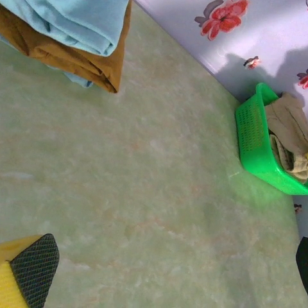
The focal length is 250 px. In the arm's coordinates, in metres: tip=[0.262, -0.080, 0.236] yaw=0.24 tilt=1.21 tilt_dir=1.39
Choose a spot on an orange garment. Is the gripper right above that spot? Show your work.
Orange garment: at (65, 61)
Where the gripper would land: (3, 266)
Error right in the picture ≈ -0.013 m (as if seen from straight overhead; perspective puts the point's pixel right of the landing spot)
Error up in the picture ≈ 0.234 m
Picture right, in the arm's axes = (cos(yaw), sin(yaw)) = (cos(0.24), sin(0.24)) = (0.971, 0.238)
Picture up, in the arm's axes = (-sin(yaw), cos(yaw)) = (-0.238, 0.971)
Move = error right × picture right + error up × picture up = -0.013 × (0.971, 0.238) + 0.234 × (-0.238, 0.971) = (-0.068, 0.224) m
Target = tip + move = (0.262, -0.080) + (-0.068, 0.224) = (0.194, 0.144) m
Distance to move = √((-0.068)² + 0.224²) = 0.234 m
Lined up (within 0.02 m)? 0.234 ≥ 0.02, so no
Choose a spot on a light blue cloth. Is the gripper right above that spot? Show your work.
Light blue cloth: at (78, 19)
Where the gripper would land: (3, 266)
Error right in the picture ≈ -0.025 m (as if seen from straight overhead; perspective puts the point's pixel right of the landing spot)
Error up in the picture ≈ 0.251 m
Picture right, in the arm's axes = (cos(yaw), sin(yaw)) = (cos(0.24), sin(0.24)) = (0.971, 0.238)
Picture up, in the arm's axes = (-sin(yaw), cos(yaw)) = (-0.238, 0.971)
Move = error right × picture right + error up × picture up = -0.025 × (0.971, 0.238) + 0.251 × (-0.238, 0.971) = (-0.084, 0.238) m
Target = tip + move = (0.262, -0.080) + (-0.084, 0.238) = (0.178, 0.158) m
Distance to move = √((-0.084)² + 0.238²) = 0.252 m
Lined up (within 0.02 m)? 0.252 ≥ 0.02, so no
